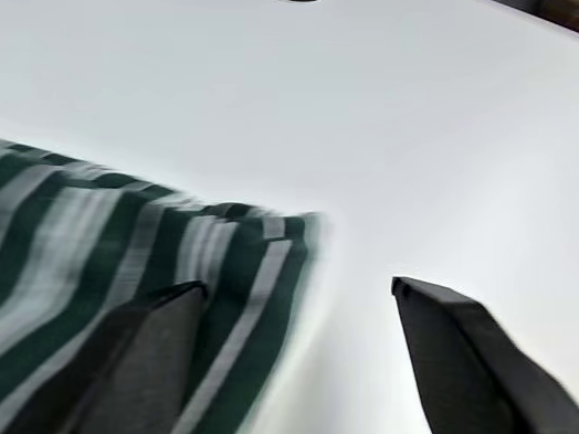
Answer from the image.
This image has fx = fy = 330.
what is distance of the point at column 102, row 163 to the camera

Maybe 0.164m.

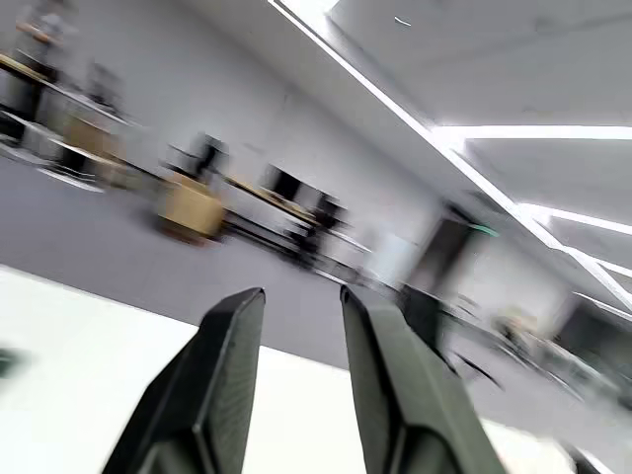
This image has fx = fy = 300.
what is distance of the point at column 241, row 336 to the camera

Maybe 0.074m.

